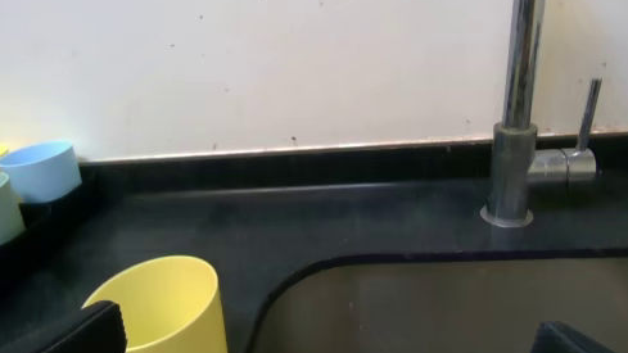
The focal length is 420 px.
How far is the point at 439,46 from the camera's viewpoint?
436 mm

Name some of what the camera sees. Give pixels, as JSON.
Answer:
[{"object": "yellow cup", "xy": [168, 324]}]

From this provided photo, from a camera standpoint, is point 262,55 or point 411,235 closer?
point 411,235

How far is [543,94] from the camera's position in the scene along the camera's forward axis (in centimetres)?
45.0

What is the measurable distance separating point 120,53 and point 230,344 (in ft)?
1.155

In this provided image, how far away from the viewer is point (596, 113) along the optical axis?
0.452 m

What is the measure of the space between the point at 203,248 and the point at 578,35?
0.440m

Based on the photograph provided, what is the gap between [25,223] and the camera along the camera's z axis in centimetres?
45.4

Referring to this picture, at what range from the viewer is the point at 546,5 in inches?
16.39

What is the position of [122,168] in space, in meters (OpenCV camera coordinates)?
(-0.237, -0.009, 0.528)

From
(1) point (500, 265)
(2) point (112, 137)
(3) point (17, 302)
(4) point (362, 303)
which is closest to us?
(4) point (362, 303)

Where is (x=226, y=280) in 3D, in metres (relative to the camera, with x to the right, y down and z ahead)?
(-0.077, 0.092, 0.371)

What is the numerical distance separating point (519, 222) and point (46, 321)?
42.5cm

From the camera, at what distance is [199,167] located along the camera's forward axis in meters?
0.513

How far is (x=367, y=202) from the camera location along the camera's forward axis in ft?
1.501

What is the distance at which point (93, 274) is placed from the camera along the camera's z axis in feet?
1.341

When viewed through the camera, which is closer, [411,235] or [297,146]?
[411,235]

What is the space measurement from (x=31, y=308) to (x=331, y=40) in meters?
0.381
